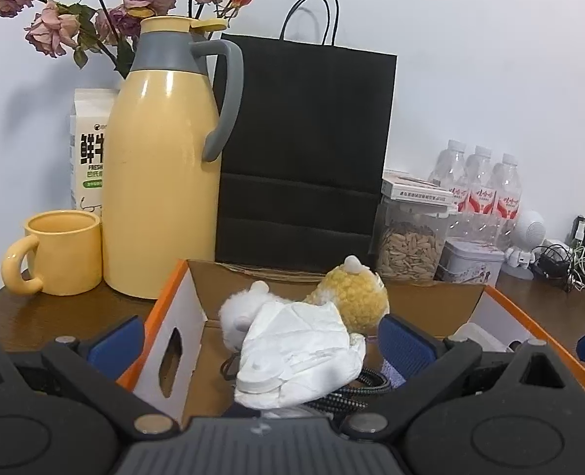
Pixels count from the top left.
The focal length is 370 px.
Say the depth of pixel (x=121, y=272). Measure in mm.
About 373mm.
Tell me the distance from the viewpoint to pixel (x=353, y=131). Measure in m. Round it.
About 0.49m.
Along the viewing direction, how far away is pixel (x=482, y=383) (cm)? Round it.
About 9cm.
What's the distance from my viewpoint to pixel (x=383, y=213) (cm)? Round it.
About 53cm.
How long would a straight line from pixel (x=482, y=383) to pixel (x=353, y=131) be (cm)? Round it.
About 44cm.
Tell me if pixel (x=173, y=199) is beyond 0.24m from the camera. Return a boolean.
True
